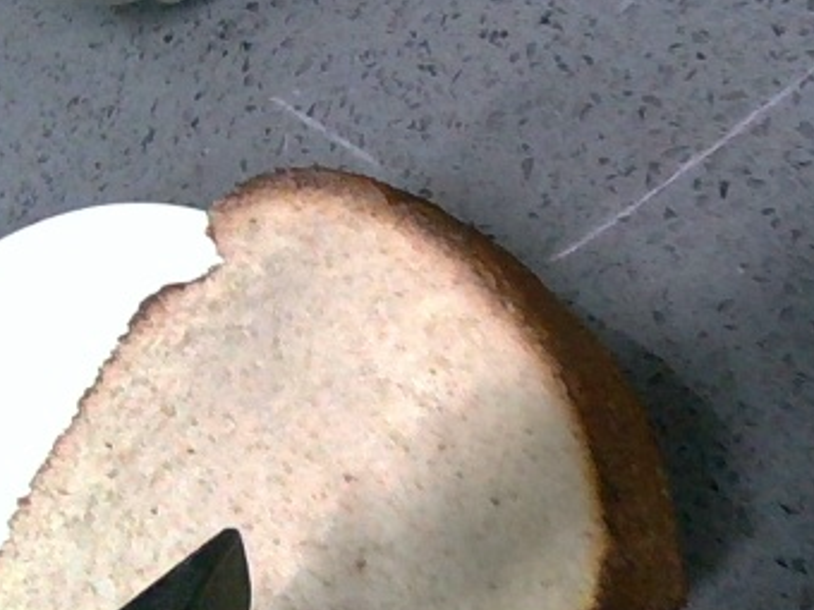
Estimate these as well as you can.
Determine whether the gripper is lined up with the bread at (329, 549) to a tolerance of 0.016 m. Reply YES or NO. NO
